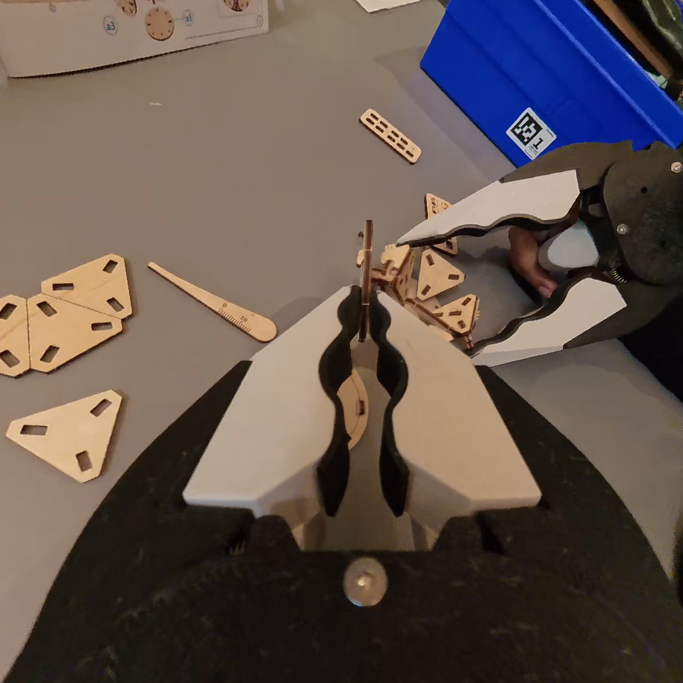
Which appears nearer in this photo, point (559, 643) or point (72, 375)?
point (559, 643)

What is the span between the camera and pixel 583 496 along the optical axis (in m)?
0.063

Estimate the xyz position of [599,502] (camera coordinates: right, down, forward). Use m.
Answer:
(0.045, 0.028, 0.061)

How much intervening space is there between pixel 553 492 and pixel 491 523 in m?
0.014

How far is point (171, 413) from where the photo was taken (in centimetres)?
14.6

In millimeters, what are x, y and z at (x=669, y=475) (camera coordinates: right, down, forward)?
(249, 101, 263)

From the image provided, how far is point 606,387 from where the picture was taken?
27.6cm

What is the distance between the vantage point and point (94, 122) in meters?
0.184

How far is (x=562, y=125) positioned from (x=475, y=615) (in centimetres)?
41.4

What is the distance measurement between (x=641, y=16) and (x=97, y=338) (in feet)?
5.476

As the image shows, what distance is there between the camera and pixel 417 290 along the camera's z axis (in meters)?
0.208

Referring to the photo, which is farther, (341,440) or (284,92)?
(284,92)

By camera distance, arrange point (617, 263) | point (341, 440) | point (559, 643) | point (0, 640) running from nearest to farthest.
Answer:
point (559, 643), point (341, 440), point (0, 640), point (617, 263)

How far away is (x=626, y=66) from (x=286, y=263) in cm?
51.2

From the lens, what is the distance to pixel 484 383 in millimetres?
87

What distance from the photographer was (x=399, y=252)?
0.194 m

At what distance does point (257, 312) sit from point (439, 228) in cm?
10.5

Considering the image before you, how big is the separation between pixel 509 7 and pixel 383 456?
378mm

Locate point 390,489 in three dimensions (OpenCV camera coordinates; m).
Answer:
(0.023, 0.065, 0.164)

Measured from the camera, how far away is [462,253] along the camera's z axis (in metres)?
0.268

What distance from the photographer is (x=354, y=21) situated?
13.79 inches

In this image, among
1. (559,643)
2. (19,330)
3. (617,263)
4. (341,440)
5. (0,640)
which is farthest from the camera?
(617,263)

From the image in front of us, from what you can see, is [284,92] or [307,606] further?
[284,92]
